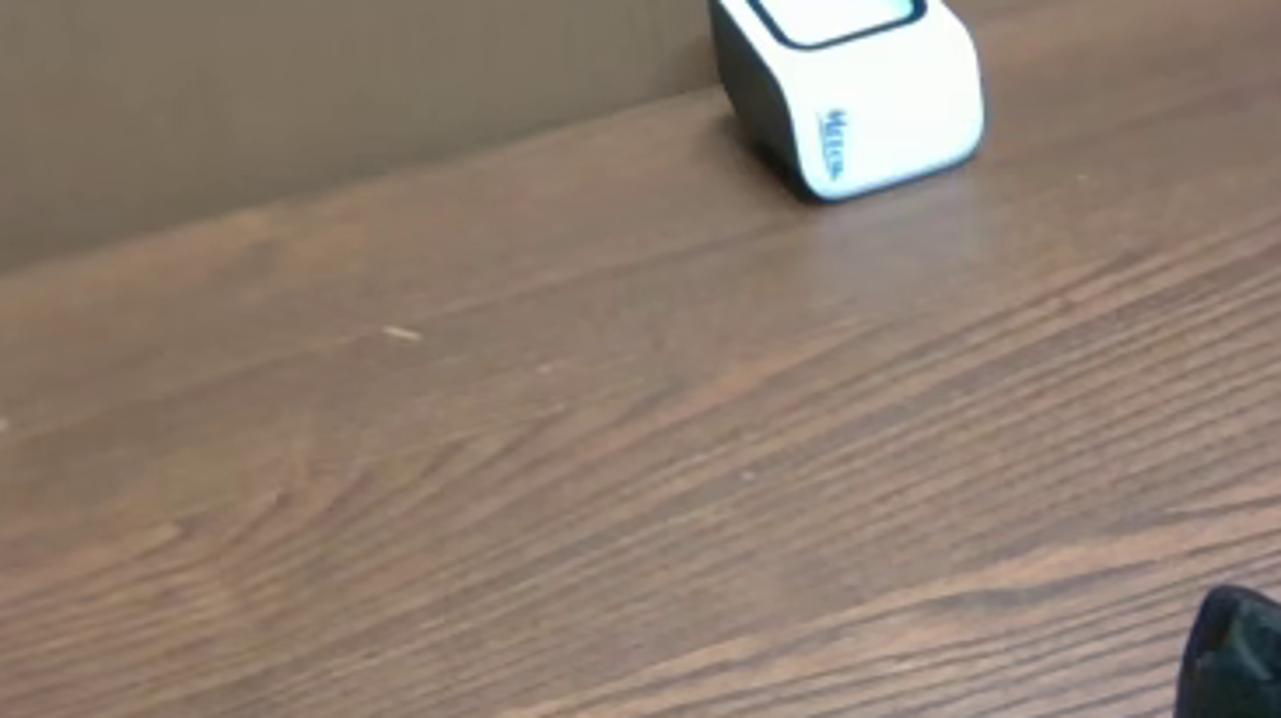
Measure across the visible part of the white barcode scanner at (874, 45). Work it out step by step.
Physical size ≈ 10.6 cm
Opposite edges: (729, 91), (956, 20)
Size in the image = √((956 - 729)² + (91 - 20)²) = 238 px
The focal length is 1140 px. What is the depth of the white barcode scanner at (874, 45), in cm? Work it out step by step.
Distance from the camera = focal length × physical size / size in the image = 1140 × 10.6 / 238 = 50.8 cm
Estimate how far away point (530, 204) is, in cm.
56.1
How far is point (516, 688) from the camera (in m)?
0.310
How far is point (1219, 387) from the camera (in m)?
0.359
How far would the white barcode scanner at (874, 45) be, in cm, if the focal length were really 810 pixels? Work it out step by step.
Distance from the camera = focal length × physical size / size in the image = 810 × 10.6 / 238 = 36.1 cm
